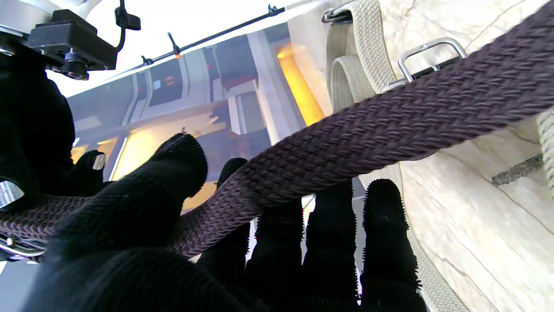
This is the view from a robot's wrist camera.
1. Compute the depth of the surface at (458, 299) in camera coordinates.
Seen from the camera, the surface at (458, 299) lies at a depth of 28.2 cm.
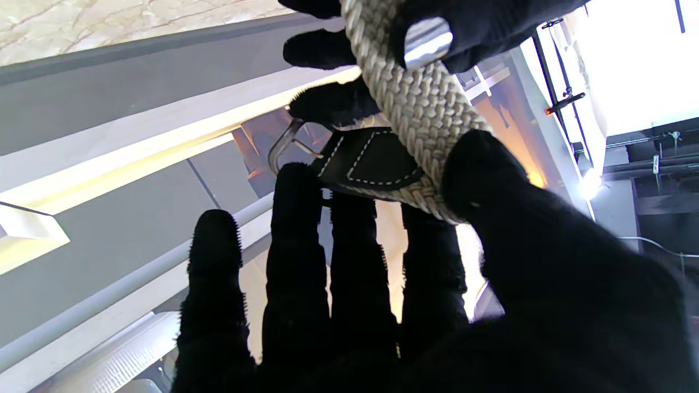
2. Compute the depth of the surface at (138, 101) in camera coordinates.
Seen from the camera, the surface at (138, 101) lies at a depth of 34.8 cm.
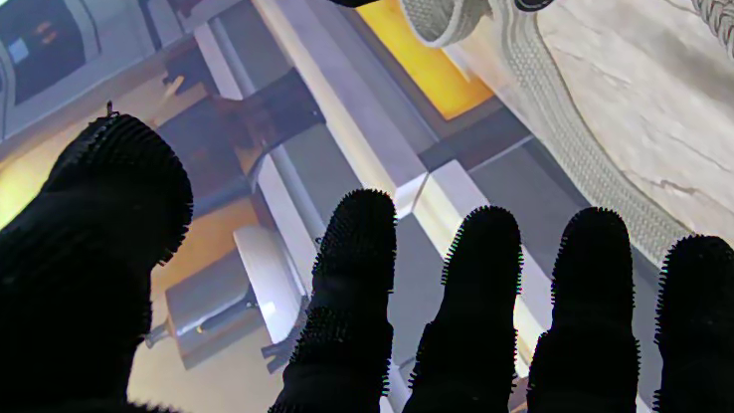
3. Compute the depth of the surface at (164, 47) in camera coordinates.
Seen from the camera, the surface at (164, 47) lies at a depth of 84.5 cm.
